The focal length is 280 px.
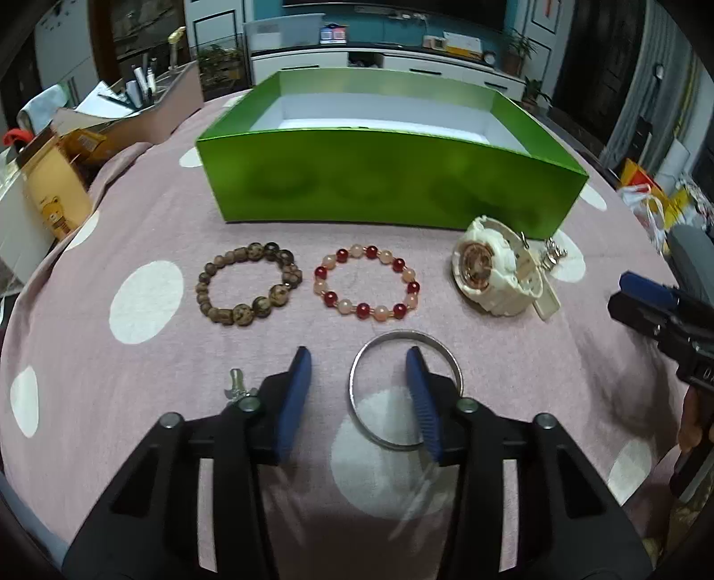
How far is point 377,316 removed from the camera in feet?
0.489

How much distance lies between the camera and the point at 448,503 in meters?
0.094

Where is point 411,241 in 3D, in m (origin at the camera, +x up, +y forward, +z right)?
(0.029, 0.186, 0.038)

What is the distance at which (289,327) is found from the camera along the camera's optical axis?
14.6 cm

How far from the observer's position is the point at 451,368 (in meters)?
0.135

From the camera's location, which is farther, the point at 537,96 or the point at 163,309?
the point at 537,96

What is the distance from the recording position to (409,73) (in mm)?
250

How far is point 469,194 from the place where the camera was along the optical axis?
6.53 inches

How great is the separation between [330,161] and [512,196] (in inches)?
4.92

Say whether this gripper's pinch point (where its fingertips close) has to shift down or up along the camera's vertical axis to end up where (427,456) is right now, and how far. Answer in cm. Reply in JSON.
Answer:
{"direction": "down", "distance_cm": 4.8}

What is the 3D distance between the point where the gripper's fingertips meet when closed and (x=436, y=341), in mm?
43

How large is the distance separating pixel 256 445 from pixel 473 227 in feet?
0.496

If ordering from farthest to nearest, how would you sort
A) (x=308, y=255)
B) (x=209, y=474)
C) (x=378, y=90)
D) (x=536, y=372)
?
(x=378, y=90), (x=308, y=255), (x=536, y=372), (x=209, y=474)

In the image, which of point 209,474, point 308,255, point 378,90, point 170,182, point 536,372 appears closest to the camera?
point 209,474

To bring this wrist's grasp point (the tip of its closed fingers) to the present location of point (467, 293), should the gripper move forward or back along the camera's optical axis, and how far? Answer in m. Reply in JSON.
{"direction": "forward", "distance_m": 0.023}

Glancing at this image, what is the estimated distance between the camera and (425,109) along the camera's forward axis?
0.943 feet

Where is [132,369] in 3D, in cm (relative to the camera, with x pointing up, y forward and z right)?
(-5.4, 12.1, -13.9)

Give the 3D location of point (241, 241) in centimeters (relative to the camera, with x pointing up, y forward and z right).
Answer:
(3.0, 18.2, -8.2)

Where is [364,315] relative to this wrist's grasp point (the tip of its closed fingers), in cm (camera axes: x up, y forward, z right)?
(1.7, 1.9, 0.5)

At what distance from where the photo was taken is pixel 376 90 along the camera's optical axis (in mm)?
271

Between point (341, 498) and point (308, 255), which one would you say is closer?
point (341, 498)

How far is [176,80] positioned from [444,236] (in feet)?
1.535

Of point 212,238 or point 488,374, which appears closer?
point 488,374

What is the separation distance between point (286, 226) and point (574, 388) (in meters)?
0.228

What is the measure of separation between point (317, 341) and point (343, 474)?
0.230 feet

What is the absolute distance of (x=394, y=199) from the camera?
174mm

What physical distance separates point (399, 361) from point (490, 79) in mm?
2277
